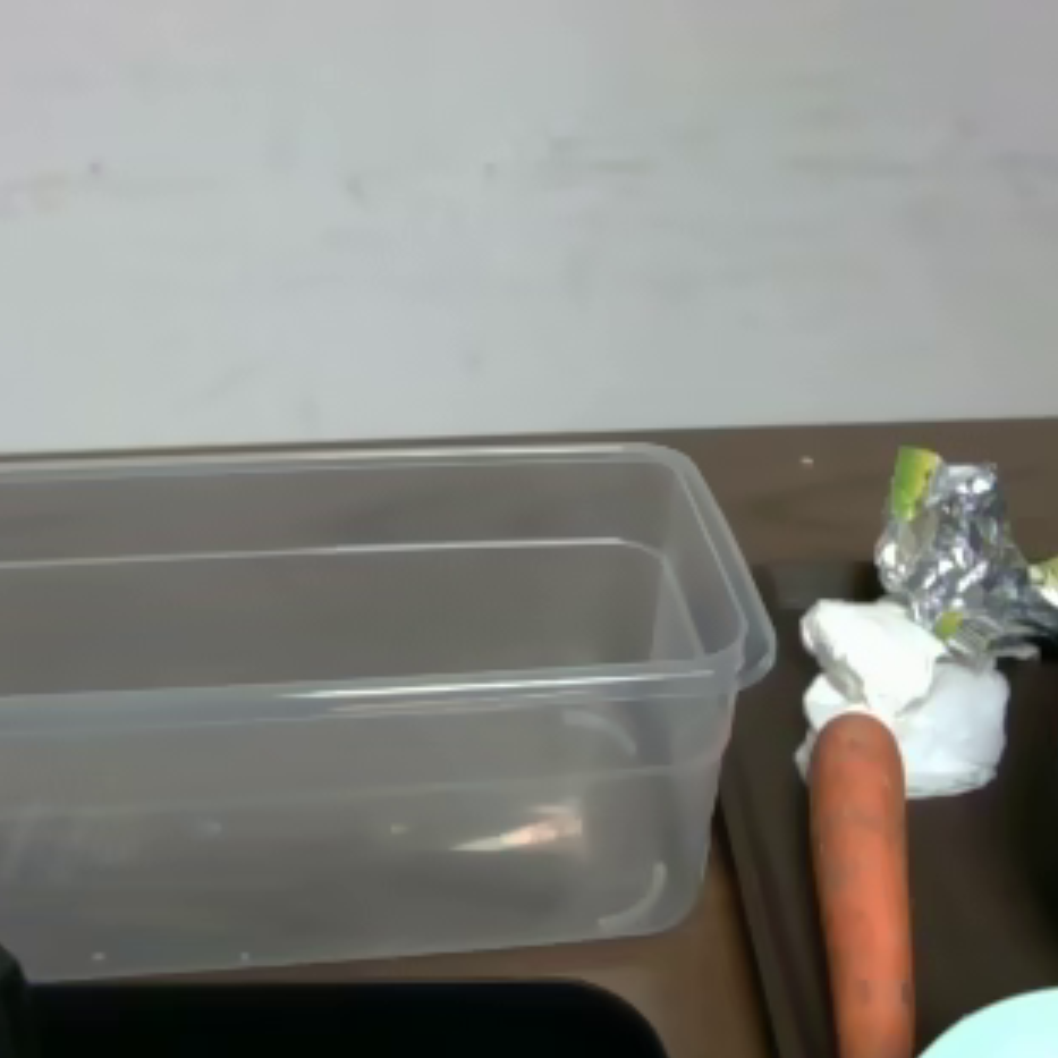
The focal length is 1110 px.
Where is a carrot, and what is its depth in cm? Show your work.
Pixel: (862, 838)
Opposite edges: (820, 924), (908, 918)
Size in the image = √((908 - 820)² + (924 - 918)²) = 88 px
True size ≈ 2.3 cm
Distance from the camera = focal length · true size / size in the image = 1110 · 2.3 / 88 = 29.0 cm
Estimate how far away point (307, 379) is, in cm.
58.6
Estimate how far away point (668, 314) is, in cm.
58.8
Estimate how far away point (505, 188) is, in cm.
54.5
